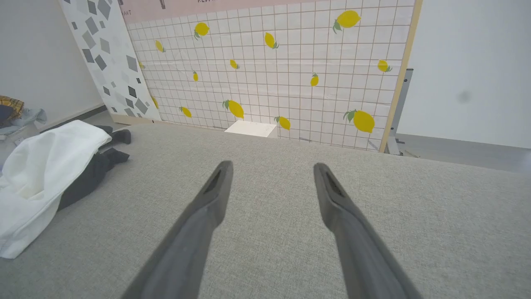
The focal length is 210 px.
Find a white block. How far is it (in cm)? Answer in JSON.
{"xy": [247, 128], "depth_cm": 98.4}
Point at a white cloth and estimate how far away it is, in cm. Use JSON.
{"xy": [47, 162], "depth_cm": 29.2}
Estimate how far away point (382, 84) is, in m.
0.715
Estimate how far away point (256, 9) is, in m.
0.752
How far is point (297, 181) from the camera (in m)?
0.302
